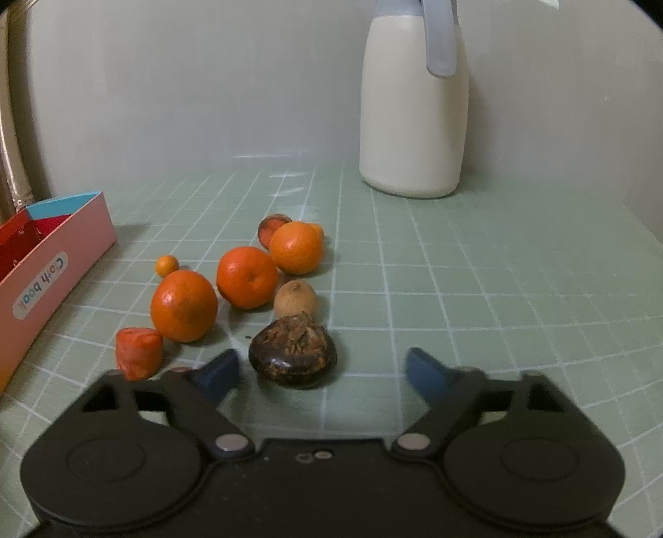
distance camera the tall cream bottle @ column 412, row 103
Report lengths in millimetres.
268mm.

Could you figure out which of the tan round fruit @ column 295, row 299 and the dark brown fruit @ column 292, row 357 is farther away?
The tan round fruit.

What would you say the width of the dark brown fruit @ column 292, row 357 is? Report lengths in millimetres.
40mm.

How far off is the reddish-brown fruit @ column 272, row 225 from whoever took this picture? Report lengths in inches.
9.3in.

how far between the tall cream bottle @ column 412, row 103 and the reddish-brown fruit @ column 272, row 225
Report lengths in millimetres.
194mm.

